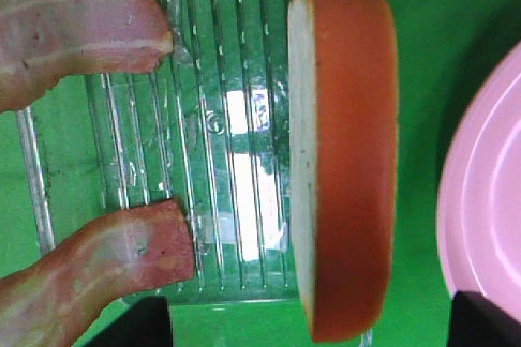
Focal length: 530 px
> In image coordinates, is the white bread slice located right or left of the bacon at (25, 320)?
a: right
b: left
a: right
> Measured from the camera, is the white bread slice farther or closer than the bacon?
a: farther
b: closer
b: closer
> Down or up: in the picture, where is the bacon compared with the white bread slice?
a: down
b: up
a: down
